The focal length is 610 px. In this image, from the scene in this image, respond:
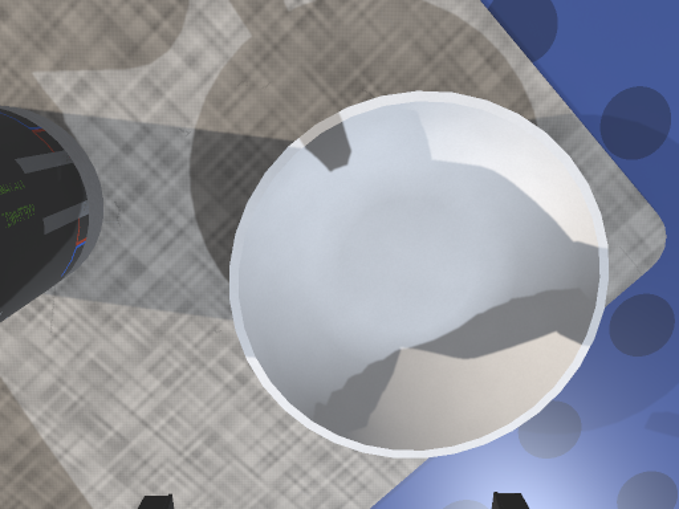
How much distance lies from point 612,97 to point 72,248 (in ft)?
0.626

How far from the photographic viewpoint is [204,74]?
0.687ft

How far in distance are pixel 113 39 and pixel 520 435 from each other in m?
0.212

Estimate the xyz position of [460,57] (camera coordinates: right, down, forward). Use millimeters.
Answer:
(42, -68, 211)

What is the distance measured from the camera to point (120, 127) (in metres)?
0.212

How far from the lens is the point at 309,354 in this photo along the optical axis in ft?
0.720

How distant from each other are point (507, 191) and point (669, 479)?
147 mm

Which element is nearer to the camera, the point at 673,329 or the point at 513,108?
the point at 513,108

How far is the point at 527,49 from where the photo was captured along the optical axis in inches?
8.40

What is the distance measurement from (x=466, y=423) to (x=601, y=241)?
0.253 feet

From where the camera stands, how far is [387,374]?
228mm

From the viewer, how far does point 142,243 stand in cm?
22.2

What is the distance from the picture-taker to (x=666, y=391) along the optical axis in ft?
0.809

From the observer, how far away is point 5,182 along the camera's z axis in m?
0.155

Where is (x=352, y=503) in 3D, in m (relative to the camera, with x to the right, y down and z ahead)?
(0.005, 0.101, 0.251)

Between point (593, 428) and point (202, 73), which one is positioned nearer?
point (202, 73)
